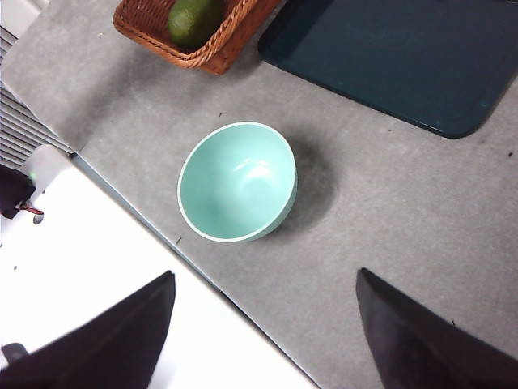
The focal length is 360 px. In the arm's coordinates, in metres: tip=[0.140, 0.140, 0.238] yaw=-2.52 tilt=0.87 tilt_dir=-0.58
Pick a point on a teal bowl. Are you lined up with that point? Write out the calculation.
Teal bowl: pixel (238, 177)
Going straight down, the gripper lands at: (365, 328)
Offset right in the picture: about -0.116 m
Offset up in the picture: about 0.152 m
Picture right, in the arm's axes = (cos(yaw), sin(yaw)) = (cos(-2.52), sin(-2.52)) = (-0.813, -0.582)
Picture up, in the arm's axes = (-sin(yaw), cos(yaw)) = (0.582, -0.813)
Move = offset right * picture right + offset up * picture up = -0.116 * (-0.813, -0.582) + 0.152 * (0.582, -0.813) = (0.183, -0.056) m
Goal = tip + move = (0.140, 0.140) + (0.183, -0.056) = (0.323, 0.084) m
Distance to move = sqrt(0.183^2 + (-0.056)^2) = 0.191 m
Lined up (within 0.02 m)? 0.191 >= 0.02, so no
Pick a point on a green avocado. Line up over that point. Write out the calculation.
Green avocado: pixel (195, 19)
Going straight down, the gripper lands at: (365, 328)
Offset right in the picture: about -0.154 m
Offset up in the picture: about 0.345 m
Picture right, in the arm's axes = (cos(yaw), sin(yaw)) = (cos(-2.52), sin(-2.52)) = (-0.813, -0.582)
Picture up, in the arm's axes = (-sin(yaw), cos(yaw)) = (0.582, -0.813)
Move = offset right * picture right + offset up * picture up = -0.154 * (-0.813, -0.582) + 0.345 * (0.582, -0.813) = (0.326, -0.191) m
Goal = tip + move = (0.140, 0.140) + (0.326, -0.191) = (0.466, -0.051) m
Distance to move = sqrt(0.326^2 + (-0.191)^2) = 0.378 m
Lined up before the move (within 0.02 m)? 0.378 >= 0.02, so no
